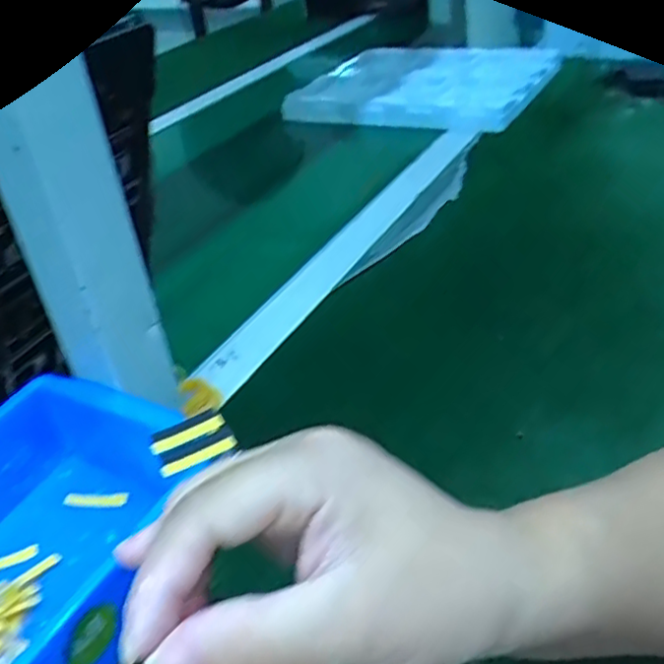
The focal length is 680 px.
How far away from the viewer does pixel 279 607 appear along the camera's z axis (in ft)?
0.573

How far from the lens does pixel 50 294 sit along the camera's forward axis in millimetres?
355

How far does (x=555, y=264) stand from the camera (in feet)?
2.745

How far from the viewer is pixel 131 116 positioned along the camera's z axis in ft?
1.432

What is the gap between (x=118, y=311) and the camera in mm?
360

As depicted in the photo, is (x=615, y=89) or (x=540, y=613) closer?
(x=540, y=613)

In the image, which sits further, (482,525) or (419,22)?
(419,22)

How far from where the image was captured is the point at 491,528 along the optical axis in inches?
8.28

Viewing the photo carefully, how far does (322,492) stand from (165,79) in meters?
1.779

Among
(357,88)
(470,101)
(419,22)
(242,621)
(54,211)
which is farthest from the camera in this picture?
(419,22)

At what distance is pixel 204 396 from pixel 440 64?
0.753 meters

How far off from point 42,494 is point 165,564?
0.256 meters

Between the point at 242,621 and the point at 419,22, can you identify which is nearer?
the point at 242,621

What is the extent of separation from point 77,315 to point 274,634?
23.0 cm

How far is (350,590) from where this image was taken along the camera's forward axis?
6.90 inches

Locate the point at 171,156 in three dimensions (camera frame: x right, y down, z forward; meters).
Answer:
(-0.370, -0.406, 1.559)

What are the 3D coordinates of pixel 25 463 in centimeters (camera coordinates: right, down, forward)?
(-17.9, 7.7, 39.4)

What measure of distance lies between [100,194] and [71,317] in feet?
0.224

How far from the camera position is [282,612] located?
174mm

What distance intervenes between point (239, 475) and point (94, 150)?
0.207 m

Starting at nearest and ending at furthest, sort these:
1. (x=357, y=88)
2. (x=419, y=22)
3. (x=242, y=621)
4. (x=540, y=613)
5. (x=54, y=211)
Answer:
(x=242, y=621), (x=540, y=613), (x=54, y=211), (x=357, y=88), (x=419, y=22)

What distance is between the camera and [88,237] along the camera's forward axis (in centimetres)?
33.3

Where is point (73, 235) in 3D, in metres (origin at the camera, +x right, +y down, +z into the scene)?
(-0.124, -0.046, 0.325)
